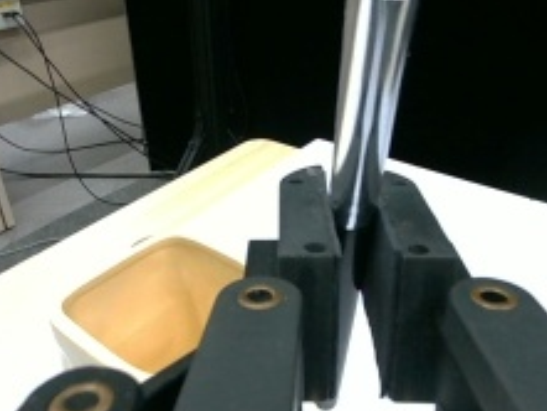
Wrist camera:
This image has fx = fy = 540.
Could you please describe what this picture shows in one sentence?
A black gripper holds a shiny silver object upright over a white surface, with an open tan-lined container to the left and dark cables in the background.
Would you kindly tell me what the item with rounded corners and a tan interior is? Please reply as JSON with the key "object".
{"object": "open container"}
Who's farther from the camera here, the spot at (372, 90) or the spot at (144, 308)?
The spot at (144, 308)
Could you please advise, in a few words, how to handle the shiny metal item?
Grip firmly so it doesn't slip.
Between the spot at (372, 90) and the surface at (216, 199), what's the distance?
496 mm
